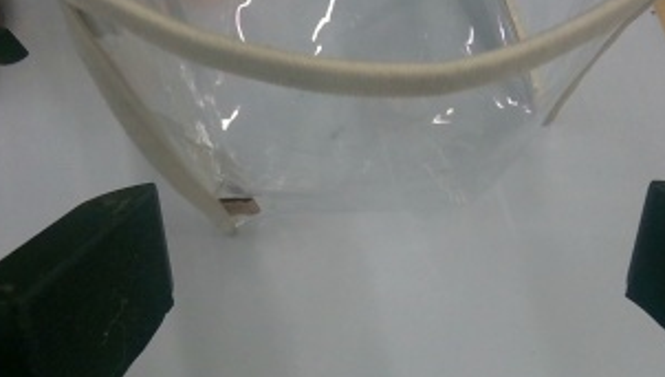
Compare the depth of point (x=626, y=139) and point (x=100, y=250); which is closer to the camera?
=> point (x=100, y=250)
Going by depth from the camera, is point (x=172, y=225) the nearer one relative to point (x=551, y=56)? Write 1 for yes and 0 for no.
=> 0
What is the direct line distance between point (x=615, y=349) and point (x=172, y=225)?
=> about 28.6 cm
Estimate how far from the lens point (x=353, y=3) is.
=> about 34.2 cm
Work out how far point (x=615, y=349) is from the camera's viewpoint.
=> about 27.8 cm
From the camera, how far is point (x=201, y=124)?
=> about 32.1 cm
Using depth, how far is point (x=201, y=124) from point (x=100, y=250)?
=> about 26.2 cm
